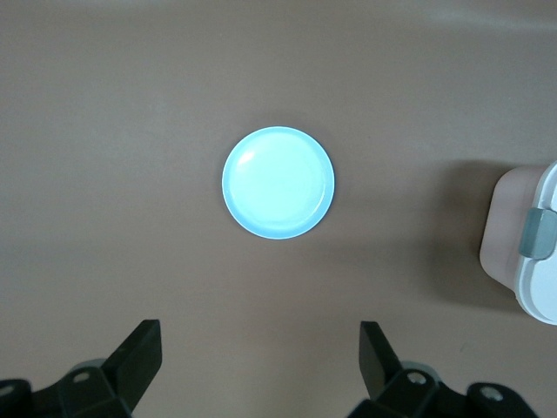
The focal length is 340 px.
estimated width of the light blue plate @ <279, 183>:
0.189 m
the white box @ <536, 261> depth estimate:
0.437 m
